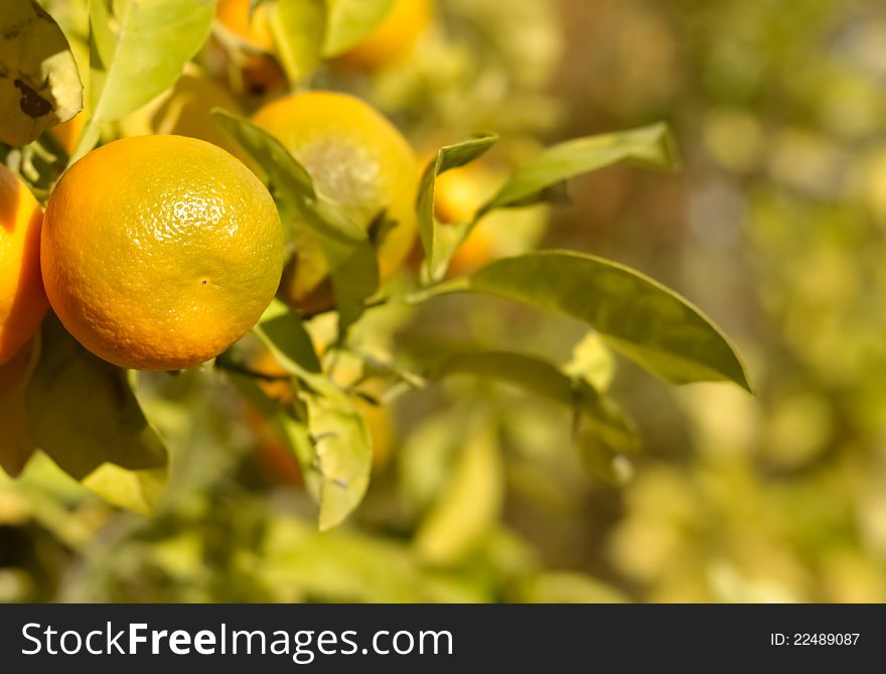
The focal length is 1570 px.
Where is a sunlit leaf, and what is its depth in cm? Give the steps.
Position in the image: (615, 310)
Edge pixels: (494, 262), (742, 365)
Size in the image = √((742 − 494)² + (365 − 262)²) = 269 px
Real size ≈ 8.1 cm
Depth = focal length × real size ÷ size in the image = 1570 × 8.1 ÷ 269 = 47.3 cm
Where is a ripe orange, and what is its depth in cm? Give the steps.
Position in the image: (160, 251)
Edge pixels: (43, 267), (281, 235)
Size in the image = √((281 − 43)² + (267 − 235)²) = 240 px
Real size ≈ 6.4 cm
Depth = focal length × real size ÷ size in the image = 1570 × 6.4 ÷ 240 = 41.9 cm
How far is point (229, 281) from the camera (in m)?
0.422
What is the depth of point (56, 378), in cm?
46.9
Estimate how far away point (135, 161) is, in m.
0.419
